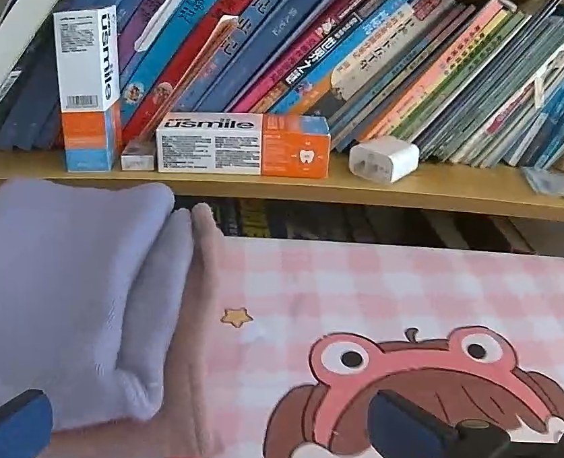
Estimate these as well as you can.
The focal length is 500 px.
Operator: Looking at this photo, what's the depth of the surface at 83,186?
Robot: Seen from the camera, the surface at 83,186 lies at a depth of 41.0 centimetres.
Operator: What's the camera's distance to the surface at 242,156?
Robot: Measured from the camera, the surface at 242,156 is 41.2 centimetres away.
Operator: Straight-line distance, the surface at 470,414 to the surface at 213,95?
Robot: The distance from the surface at 470,414 to the surface at 213,95 is 33.7 centimetres.
Operator: Am I right that the surface at 3,382 is closer to the camera than the surface at 213,95, or not? Return a boolean.
Robot: True
Operator: Is distance camera to the surface at 470,414 smaller than 20 centimetres? Return a boolean.
Robot: False
